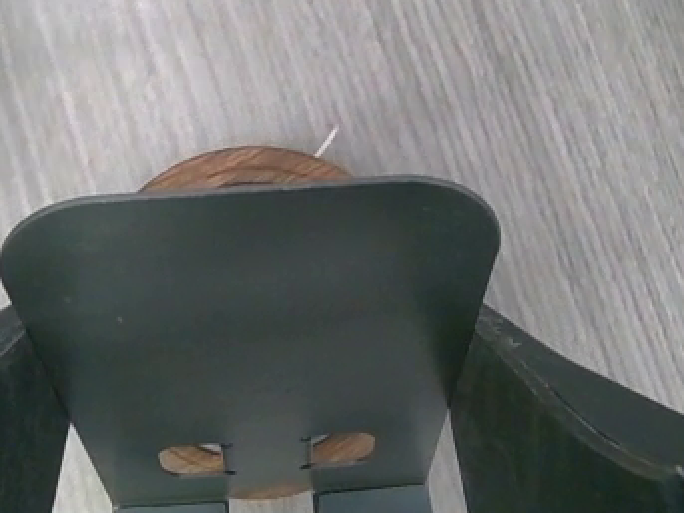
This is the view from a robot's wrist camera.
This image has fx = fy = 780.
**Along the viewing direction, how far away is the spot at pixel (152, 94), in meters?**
0.218 meters.

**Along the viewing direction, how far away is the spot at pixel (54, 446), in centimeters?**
The spot at pixel (54, 446) sits about 12.9 centimeters away.

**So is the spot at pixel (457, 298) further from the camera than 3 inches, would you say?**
yes

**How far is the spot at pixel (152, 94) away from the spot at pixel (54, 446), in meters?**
Straight line: 0.118 meters.

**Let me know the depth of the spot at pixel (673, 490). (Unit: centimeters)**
The camera is 6.7 centimeters from the spot at pixel (673, 490).

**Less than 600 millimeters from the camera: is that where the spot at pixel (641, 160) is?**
yes

